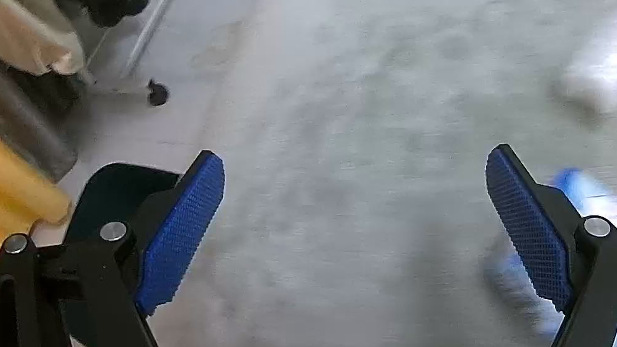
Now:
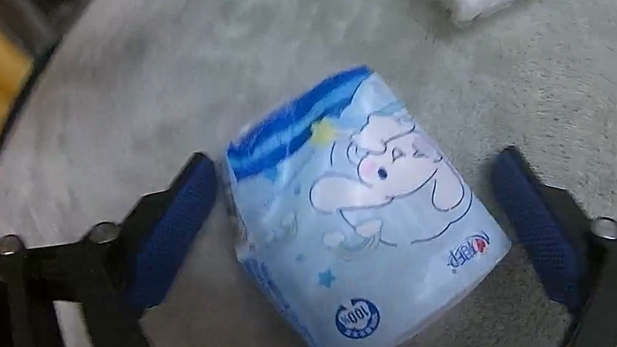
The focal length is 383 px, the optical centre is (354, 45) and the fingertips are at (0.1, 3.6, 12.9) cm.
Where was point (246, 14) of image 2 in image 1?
[435, 145]
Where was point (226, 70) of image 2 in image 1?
[446, 200]
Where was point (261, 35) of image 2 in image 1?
[460, 161]
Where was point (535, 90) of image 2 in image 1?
out of view
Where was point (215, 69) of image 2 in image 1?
[434, 201]
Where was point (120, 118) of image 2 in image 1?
[347, 267]
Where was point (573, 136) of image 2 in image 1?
out of view
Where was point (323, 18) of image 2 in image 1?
[504, 135]
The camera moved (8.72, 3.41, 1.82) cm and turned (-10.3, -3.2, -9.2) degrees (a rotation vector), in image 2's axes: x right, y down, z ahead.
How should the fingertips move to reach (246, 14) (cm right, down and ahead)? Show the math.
Same point in image 1: (435, 145)
Lens distortion: small
Without the rotation = (435, 145) rotated by (10.3, 3.2, 9.2) degrees = (443, 88)
Disparity in x = 443 - 246 = 197 px
Pixels from centre = 443 - 354 = 89 px
Depth = (focal length * move right - pixels from centre * move ahead) / disparity = (383 * 8.72 - 89 * 1.82) / 197 = (3339.76 - 161.98) / 197 = 3177.78 / 197 = 16.1 cm
Right of the camera ~ -4.7 cm
Down from the camera ~ -1.3 cm
Offset = (right, down, depth) - fingertips = (-4.7, -1.3, 16.1) - (0.1, 3.6, 12.9) = (-4.8, -4.9, 3.2) cm
Would closing now pinch that exact spot? no
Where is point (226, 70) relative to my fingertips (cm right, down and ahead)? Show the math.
Same point in image 1: (446, 200)
Lens distortion: noticeable, but triangulation still works here
Without the rotation = (446, 200) rotated by (10.3, 3.2, 9.2) degrees = (443, 140)
Disparity in x = 443 - 226 = 217 px
Pixels from centre = 443 - 354 = 89 px
Depth = (focal length * move right - pixels from centre * move ahead) / disparity = (383 * 8.72 - 89 * 1.82) / 217 = (3339.76 - 161.98) / 217 = 3177.78 / 217 = 14.6 cm
Right of the camera ~ -5.1 cm
Down from the camera ~ 1.0 cm
Offset = (right, down, depth) - fingertips = (-5.1, 1.0, 14.6) - (0.1, 3.6, 12.9) = (-5.2, -2.6, 1.7) cm
Would closing now pinch that exact spot? no
